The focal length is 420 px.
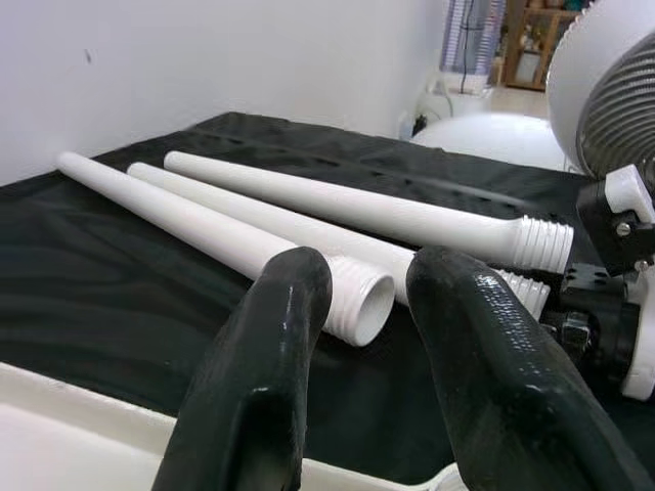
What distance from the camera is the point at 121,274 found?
0.31 meters

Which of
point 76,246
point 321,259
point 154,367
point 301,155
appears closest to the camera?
point 321,259

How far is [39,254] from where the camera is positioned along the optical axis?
333 mm

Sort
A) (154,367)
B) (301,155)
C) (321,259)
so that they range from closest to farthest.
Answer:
(321,259), (154,367), (301,155)

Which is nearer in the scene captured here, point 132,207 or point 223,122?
point 132,207

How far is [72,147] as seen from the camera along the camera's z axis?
1.453ft

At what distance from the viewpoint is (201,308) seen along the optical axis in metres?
0.28

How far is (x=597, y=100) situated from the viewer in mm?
432

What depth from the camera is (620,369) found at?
0.21 metres

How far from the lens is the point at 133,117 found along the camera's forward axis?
19.88 inches

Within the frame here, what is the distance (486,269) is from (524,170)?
47.9 centimetres

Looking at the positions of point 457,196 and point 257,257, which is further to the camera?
point 457,196

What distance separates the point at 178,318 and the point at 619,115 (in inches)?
18.50

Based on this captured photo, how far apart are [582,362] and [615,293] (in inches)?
1.59

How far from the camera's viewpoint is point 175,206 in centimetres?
33.4

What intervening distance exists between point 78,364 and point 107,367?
0.75 inches

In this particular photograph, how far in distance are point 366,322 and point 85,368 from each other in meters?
0.17

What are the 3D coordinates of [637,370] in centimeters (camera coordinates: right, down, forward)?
(15.0, 6.2, 20.2)

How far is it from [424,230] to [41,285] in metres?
0.29

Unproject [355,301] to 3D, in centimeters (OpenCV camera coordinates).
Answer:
(1.3, 3.1, 22.9)

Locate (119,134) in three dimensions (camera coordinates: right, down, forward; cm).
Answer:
(-25.5, -13.2, 49.3)

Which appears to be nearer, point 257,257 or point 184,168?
point 257,257

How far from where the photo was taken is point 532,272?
10.51 inches
